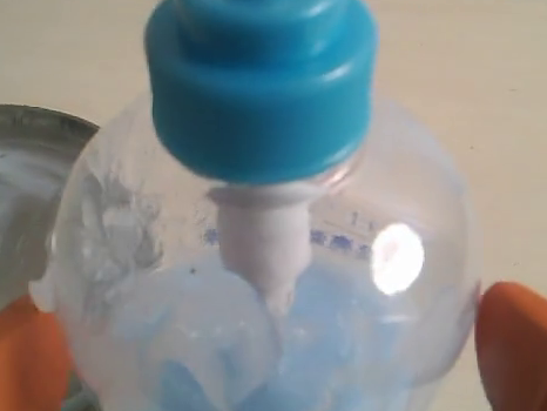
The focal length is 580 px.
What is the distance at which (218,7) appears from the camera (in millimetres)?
73

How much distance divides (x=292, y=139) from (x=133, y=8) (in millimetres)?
479

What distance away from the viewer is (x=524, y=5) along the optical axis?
50.0cm

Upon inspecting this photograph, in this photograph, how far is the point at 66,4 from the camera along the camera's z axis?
1.689 feet

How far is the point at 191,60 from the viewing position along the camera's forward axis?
0.254ft

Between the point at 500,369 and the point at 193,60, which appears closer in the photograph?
the point at 193,60

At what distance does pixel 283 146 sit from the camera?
0.264 ft

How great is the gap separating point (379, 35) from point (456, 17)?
73 mm

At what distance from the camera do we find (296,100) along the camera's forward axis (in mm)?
76

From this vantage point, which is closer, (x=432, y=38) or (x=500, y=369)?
(x=500, y=369)

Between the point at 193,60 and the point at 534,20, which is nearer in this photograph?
the point at 193,60

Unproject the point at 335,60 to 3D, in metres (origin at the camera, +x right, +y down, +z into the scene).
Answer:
(0.008, -0.019, 0.077)

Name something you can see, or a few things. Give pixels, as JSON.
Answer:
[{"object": "blue bottle", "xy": [268, 298]}]

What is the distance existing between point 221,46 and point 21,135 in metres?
0.348

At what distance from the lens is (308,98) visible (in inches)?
3.01

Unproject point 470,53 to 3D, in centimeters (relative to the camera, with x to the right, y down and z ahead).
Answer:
(15.4, -11.9, 45.1)

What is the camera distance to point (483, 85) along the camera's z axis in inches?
16.71

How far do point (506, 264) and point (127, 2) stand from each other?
1.282 feet
